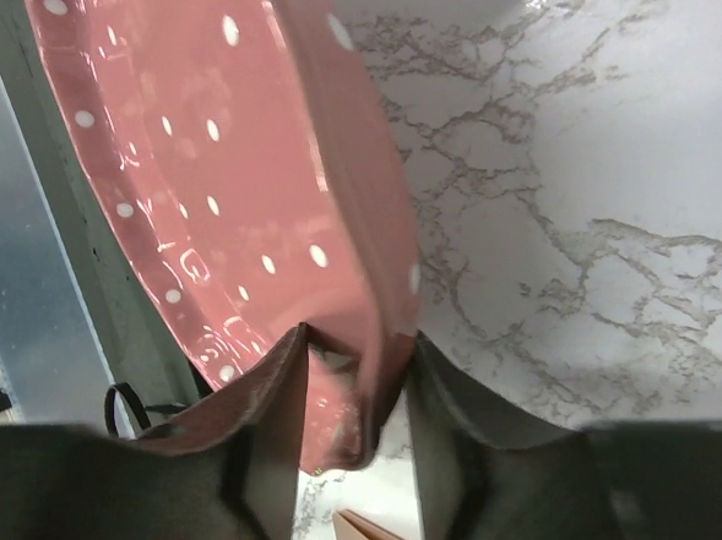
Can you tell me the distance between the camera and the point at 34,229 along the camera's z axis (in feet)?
1.215

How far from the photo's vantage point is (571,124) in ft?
0.374

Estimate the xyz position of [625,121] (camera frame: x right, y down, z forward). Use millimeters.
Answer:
(59, -33, 107)

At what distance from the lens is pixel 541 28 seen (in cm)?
11.3

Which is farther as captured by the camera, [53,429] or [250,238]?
[250,238]

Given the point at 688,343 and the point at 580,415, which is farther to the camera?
the point at 580,415

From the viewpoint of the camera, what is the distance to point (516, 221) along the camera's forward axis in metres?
0.129

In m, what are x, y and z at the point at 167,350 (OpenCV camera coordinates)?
(-0.115, 0.048, 0.284)

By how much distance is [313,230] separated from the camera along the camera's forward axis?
146mm

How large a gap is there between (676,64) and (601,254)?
4.3 centimetres

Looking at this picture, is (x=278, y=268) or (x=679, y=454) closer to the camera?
(x=679, y=454)

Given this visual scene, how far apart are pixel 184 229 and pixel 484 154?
140 millimetres

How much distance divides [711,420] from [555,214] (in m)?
0.060

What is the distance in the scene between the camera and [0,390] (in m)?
0.612

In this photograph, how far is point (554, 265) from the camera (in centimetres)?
12.5

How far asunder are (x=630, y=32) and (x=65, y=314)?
0.410m

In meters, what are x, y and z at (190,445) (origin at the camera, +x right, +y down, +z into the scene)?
(-0.024, 0.025, 0.067)

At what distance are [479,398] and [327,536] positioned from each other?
7.06 inches

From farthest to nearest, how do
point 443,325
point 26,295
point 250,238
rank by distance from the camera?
point 26,295 → point 250,238 → point 443,325

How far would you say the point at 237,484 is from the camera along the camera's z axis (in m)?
0.066

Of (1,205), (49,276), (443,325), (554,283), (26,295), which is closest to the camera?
(554,283)

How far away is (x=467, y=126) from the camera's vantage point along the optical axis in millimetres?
131

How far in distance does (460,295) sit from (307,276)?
49 mm
